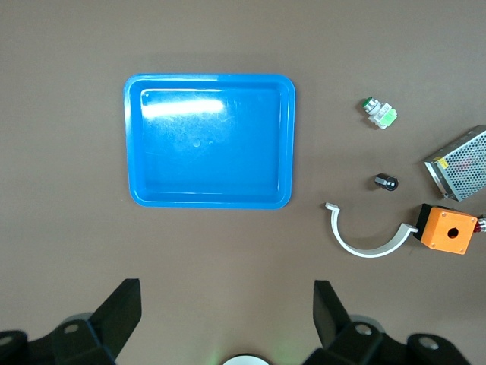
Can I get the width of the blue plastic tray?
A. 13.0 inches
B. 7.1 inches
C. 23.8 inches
A.
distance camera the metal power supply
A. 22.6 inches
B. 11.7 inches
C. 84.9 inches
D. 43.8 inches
A.
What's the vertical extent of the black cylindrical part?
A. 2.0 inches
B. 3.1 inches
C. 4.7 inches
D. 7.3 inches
A.
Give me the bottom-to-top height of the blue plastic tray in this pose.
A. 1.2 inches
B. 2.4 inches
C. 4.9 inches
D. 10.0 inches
A.
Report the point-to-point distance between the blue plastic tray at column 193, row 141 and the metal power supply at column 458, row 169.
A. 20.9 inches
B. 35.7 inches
A.
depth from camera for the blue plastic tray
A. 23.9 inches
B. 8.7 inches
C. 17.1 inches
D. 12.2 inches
A.
